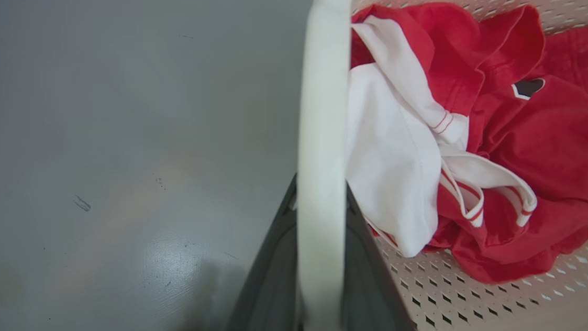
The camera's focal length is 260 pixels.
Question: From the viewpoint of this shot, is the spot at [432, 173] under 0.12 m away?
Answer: nope

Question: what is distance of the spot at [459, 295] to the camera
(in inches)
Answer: ~7.1 in

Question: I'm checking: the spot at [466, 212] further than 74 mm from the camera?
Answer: yep

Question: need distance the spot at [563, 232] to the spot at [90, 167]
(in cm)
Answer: ~48.7 cm

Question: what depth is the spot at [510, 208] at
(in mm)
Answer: ~151 mm

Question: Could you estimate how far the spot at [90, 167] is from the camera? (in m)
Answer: ~0.341 m

